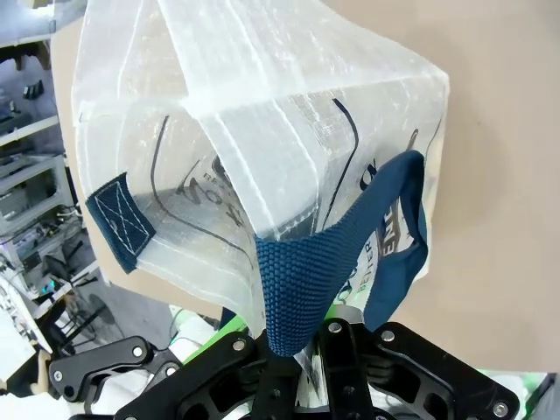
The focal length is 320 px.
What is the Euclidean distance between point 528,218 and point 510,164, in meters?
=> Straight line: 0.076 m.
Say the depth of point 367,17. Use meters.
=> I'd estimate 0.286 m.
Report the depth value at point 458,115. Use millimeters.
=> That's 296 mm.
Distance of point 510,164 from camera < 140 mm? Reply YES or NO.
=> NO
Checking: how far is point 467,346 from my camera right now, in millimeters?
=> Roughly 411 mm.
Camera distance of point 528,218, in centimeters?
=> Roughly 30.5 cm from the viewpoint.
